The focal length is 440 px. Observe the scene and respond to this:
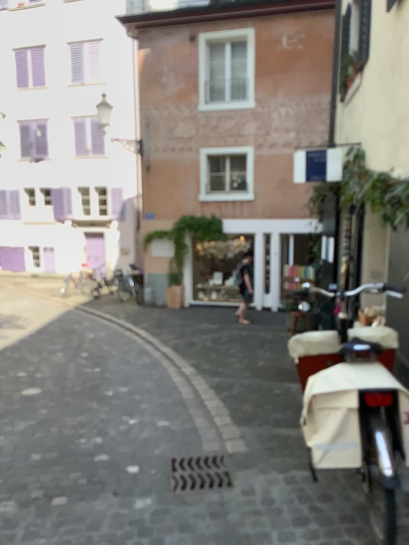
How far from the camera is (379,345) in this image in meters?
2.06

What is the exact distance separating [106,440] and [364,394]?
2182 mm

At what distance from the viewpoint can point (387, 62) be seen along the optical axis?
4.17m

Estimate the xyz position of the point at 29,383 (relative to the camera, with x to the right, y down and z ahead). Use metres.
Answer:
(-1.95, 1.25, 4.93)

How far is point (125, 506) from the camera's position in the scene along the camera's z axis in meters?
2.44

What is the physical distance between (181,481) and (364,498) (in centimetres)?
105

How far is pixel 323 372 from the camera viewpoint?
81.7 inches

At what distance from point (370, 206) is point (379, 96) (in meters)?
1.61

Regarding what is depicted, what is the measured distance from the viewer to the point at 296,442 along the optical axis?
10.2 ft

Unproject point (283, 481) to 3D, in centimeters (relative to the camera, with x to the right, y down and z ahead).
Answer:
(46, 124, 262)

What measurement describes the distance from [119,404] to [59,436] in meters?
0.80

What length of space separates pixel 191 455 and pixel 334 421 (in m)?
1.48

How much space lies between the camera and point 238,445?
10.4 ft

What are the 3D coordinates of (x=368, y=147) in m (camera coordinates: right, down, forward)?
(1.73, -1.32, 4.72)

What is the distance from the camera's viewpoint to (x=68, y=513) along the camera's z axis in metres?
2.39

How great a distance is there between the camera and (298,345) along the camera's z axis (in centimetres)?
296

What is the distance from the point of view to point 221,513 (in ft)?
7.69
